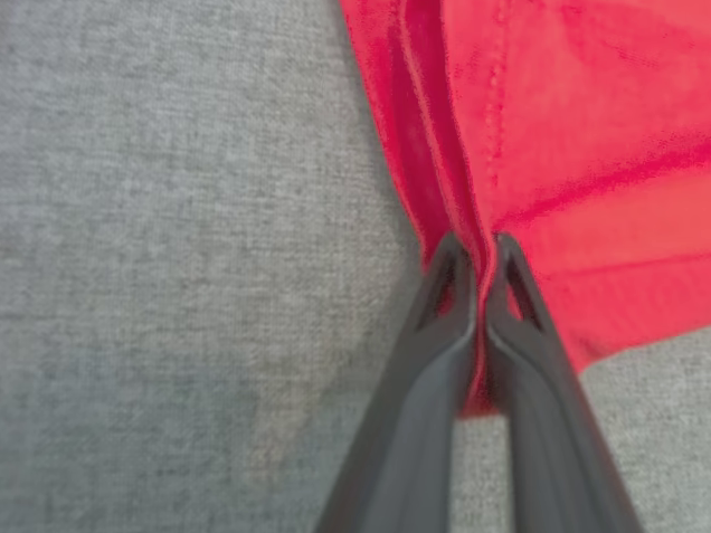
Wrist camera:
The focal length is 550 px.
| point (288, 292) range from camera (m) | 0.103 |
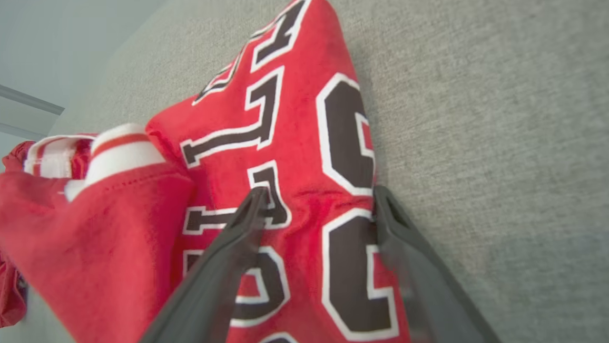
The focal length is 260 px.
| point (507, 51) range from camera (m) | 0.087 |
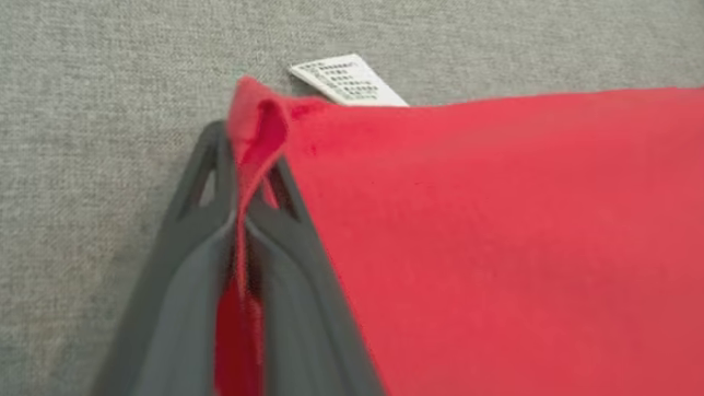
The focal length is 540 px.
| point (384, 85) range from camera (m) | 0.161 |
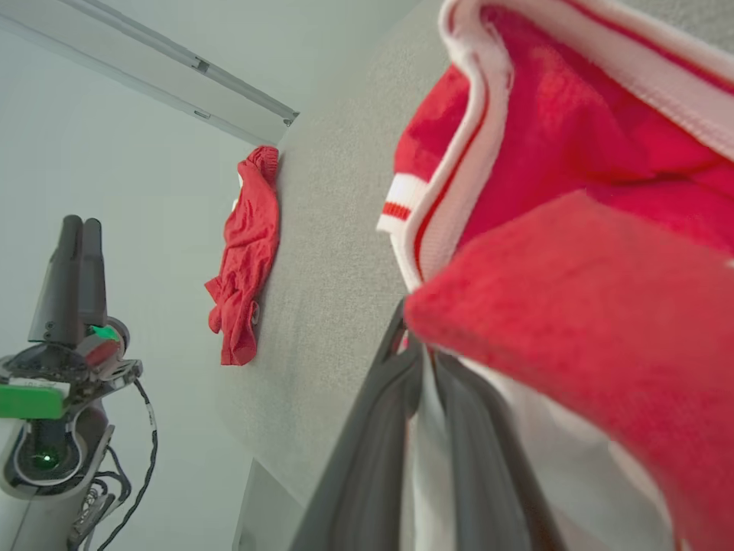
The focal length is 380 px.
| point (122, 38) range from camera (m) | 0.923 |
